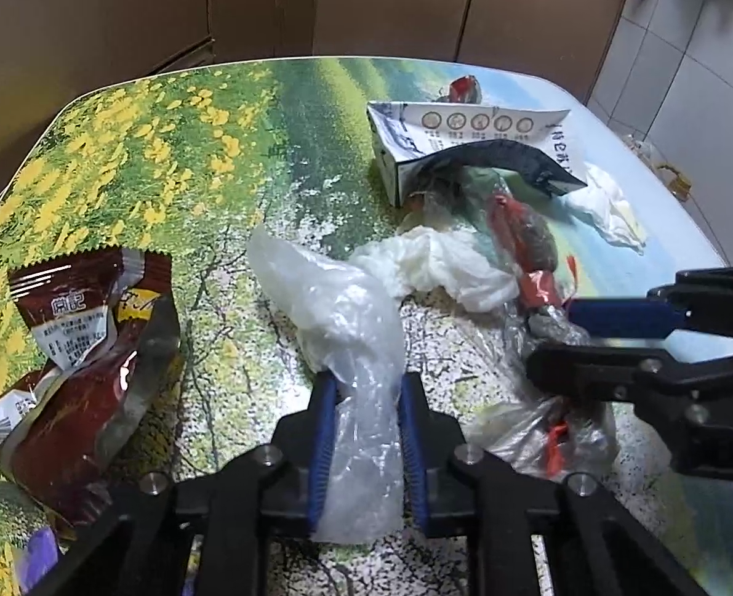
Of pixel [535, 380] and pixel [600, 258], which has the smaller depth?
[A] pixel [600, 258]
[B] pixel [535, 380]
[B] pixel [535, 380]
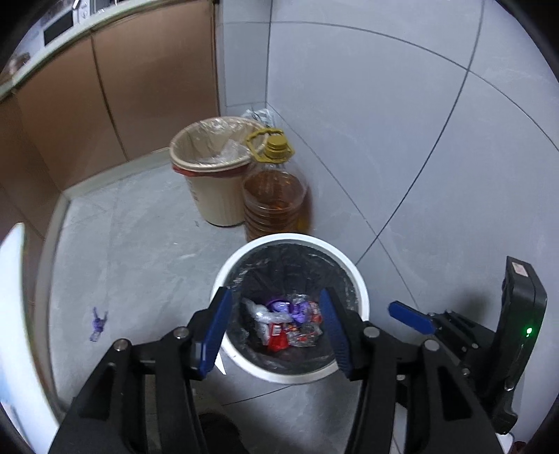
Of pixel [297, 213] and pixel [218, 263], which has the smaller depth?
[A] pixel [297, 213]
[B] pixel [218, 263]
[A] pixel [297, 213]
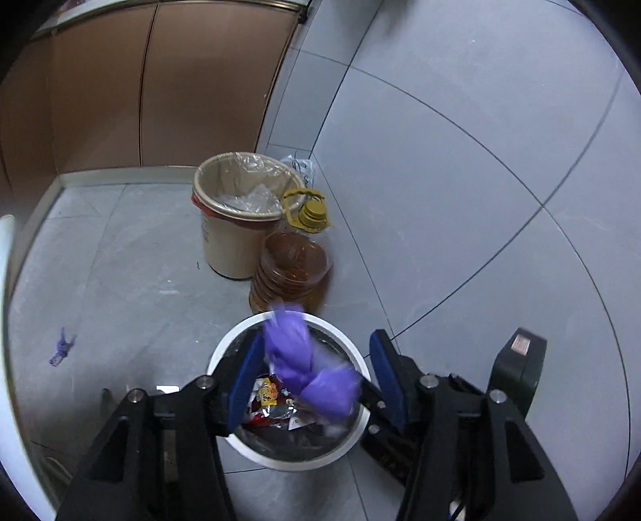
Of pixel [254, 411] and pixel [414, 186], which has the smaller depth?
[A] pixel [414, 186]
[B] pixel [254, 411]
[A] pixel [414, 186]
